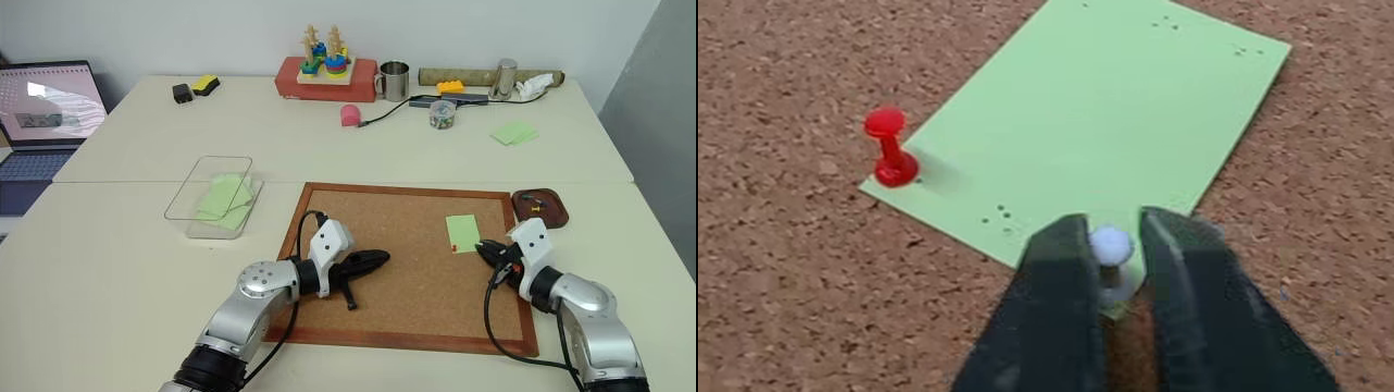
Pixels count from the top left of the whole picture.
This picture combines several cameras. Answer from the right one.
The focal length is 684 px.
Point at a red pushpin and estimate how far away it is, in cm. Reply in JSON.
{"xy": [888, 146], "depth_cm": 11.3}
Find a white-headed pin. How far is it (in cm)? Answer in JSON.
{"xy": [1110, 245], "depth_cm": 9.2}
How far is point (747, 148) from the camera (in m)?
0.124
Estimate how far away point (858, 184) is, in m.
0.118
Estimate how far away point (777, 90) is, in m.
0.134
